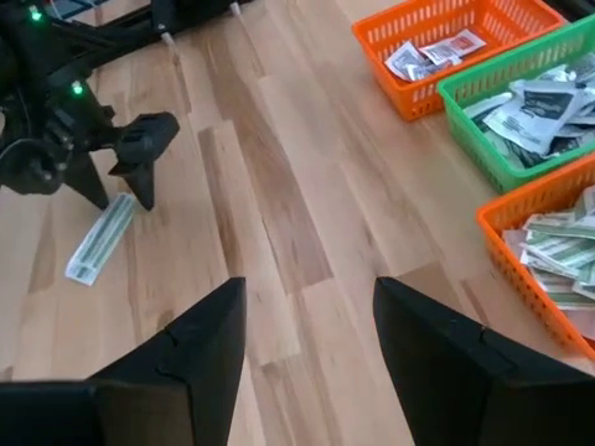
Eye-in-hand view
which is nearer, the spot at pixel (x=336, y=231) or the spot at pixel (x=324, y=73)
The spot at pixel (x=336, y=231).

quick q: the spot at pixel (x=360, y=130) farther from cam than the spot at pixel (x=16, y=67)?
Yes.

How far is the spot at pixel (x=410, y=161) from where the picture was taken? [cm]
37.6 cm.

Looking at this photo, what's the depth of the spot at pixel (x=78, y=128)? [cm]
33.1 cm.

